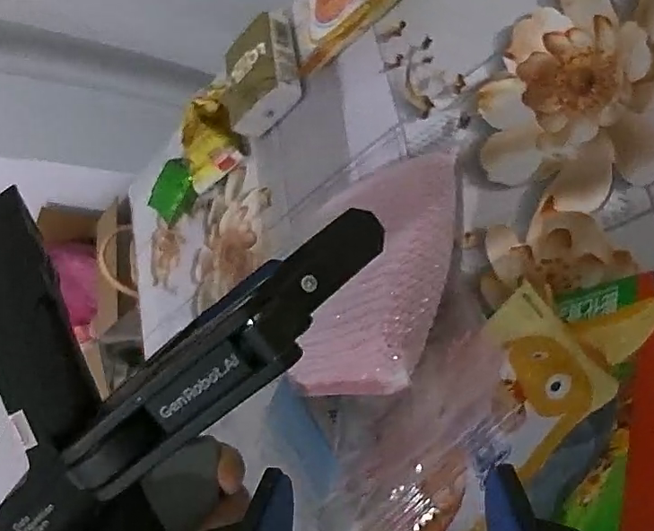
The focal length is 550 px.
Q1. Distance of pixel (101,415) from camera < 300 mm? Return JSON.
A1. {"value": true}

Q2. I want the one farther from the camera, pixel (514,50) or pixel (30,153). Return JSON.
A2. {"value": "pixel (30,153)"}

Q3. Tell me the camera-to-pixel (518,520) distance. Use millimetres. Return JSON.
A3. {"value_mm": 89}

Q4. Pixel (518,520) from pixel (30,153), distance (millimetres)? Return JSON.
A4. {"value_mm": 1187}

